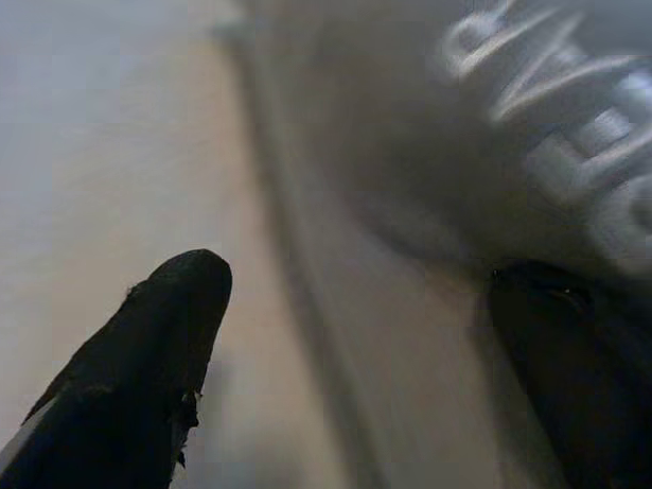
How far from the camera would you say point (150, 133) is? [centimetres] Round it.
26 centimetres
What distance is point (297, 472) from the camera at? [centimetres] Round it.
17 centimetres
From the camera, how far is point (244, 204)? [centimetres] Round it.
24 centimetres
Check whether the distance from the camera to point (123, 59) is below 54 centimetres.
Yes
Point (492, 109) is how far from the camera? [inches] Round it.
3 inches
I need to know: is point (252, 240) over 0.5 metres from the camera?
No
